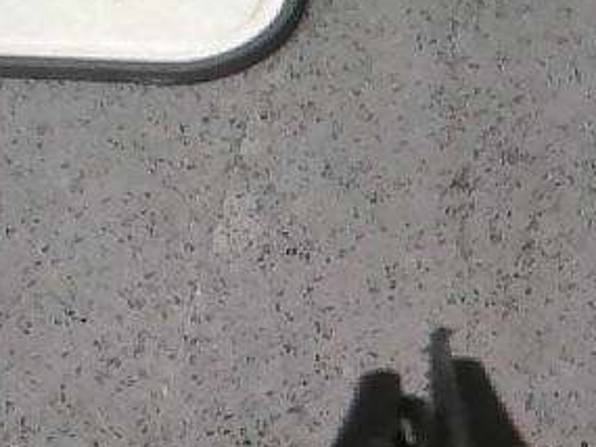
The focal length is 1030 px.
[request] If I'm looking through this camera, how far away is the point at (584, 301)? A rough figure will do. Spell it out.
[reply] thirty-two centimetres
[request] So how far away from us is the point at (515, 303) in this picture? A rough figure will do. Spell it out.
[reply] thirty-three centimetres
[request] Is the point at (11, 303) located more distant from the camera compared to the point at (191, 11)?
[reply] no
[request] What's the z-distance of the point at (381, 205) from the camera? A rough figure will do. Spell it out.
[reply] thirty-six centimetres
